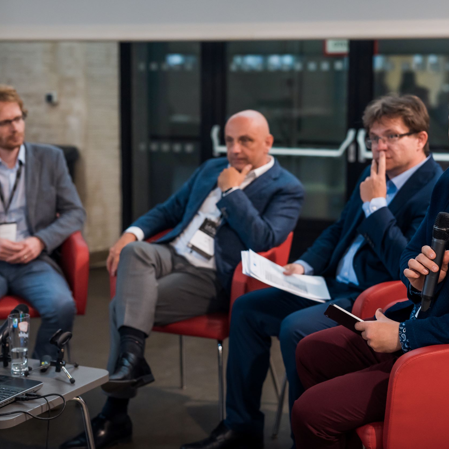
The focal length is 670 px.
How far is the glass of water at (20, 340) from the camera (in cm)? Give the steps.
Edges: (19, 312), (19, 376)
Physical span ≈ 21.0 cm
Apparent span = 376 − 312 = 64 px
Depth = focal length × physical span ÷ apparent span = 670 × 21.0 ÷ 64 = 219.8 cm
